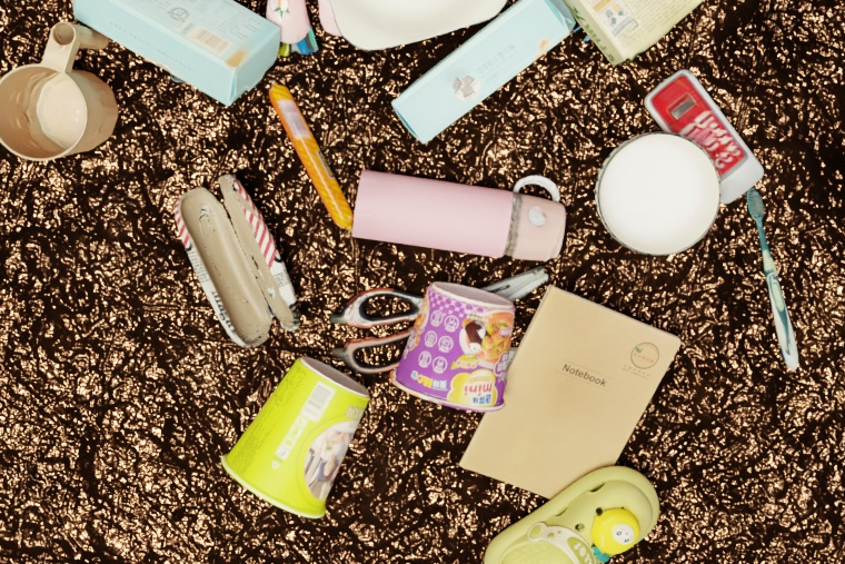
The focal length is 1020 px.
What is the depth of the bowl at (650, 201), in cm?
97.8
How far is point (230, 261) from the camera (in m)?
0.93
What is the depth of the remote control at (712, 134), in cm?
99.7
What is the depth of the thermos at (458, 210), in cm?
97.8
